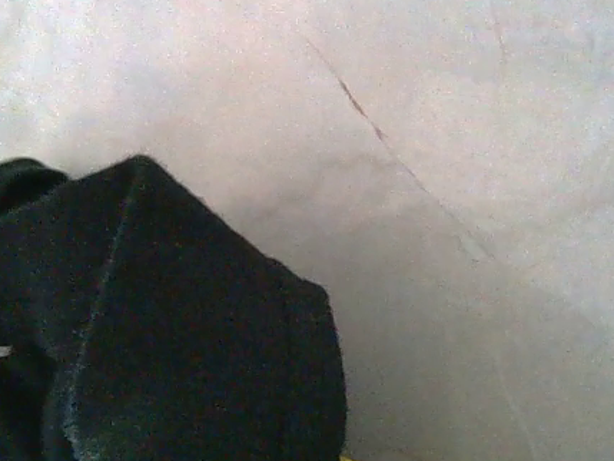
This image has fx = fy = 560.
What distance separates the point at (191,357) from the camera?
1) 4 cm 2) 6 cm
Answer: 2
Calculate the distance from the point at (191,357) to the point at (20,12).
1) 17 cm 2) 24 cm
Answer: 2
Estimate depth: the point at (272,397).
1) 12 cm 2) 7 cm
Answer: 2
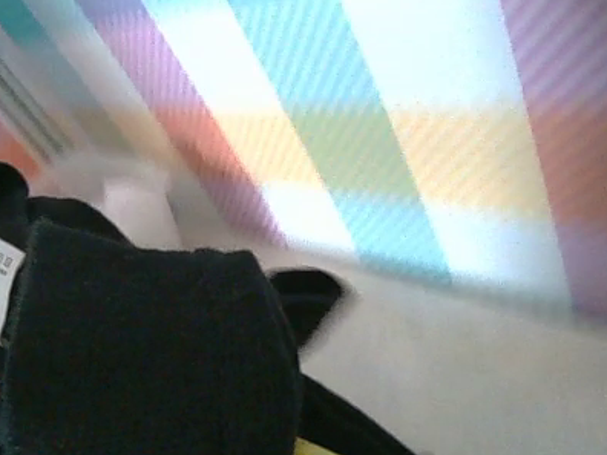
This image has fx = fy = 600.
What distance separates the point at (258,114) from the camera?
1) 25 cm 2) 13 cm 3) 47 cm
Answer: 3
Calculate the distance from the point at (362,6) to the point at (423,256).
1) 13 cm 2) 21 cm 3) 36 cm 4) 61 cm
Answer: 2
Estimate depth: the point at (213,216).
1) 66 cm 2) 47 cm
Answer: 1
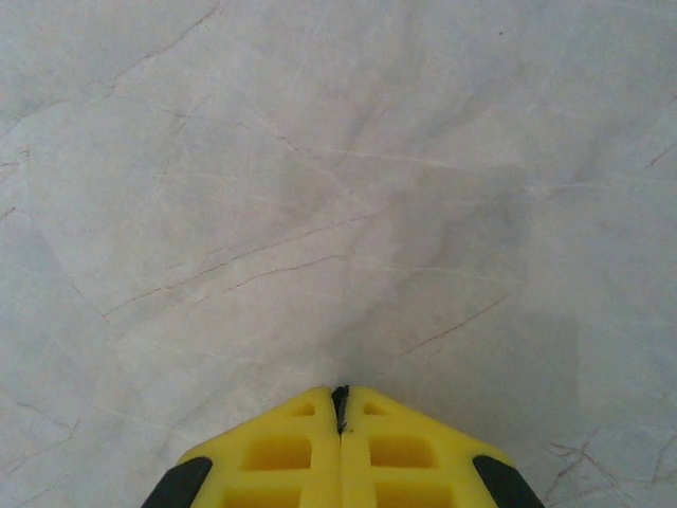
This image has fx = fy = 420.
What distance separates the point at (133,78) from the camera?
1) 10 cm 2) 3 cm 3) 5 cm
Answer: 1
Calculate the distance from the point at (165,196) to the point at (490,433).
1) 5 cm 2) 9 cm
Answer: 2
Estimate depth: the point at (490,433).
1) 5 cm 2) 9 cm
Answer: 2
